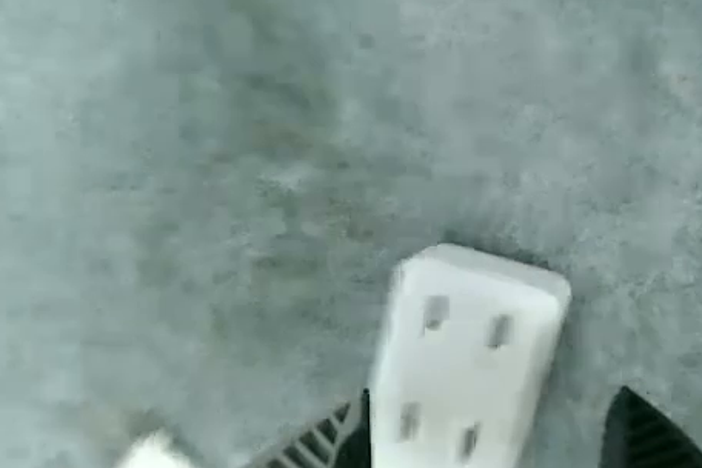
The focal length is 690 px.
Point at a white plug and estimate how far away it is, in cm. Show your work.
Location: (474, 317)
Opposite edges: (374, 372), (531, 415)
Span in the image = √((531 − 374)² + (415 − 372)²) = 163 px
Real span ≈ 3.2 cm
Depth = focal length × real span ÷ span in the image = 690 × 3.2 ÷ 163 = 13.5 cm
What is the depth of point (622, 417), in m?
0.115
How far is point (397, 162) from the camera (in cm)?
14.0
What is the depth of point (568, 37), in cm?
12.8
